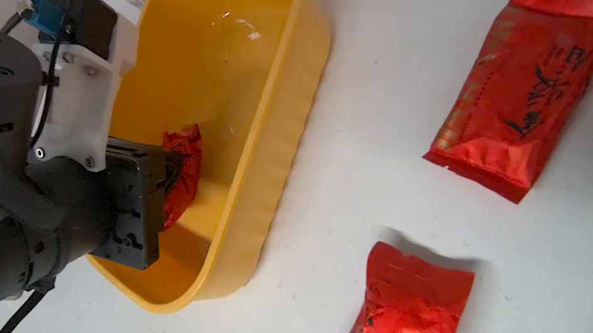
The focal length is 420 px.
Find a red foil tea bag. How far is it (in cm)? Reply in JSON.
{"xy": [555, 31], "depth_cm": 21.3}
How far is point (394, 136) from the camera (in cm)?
27.1
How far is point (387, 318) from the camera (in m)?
0.23
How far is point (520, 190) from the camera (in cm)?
21.4
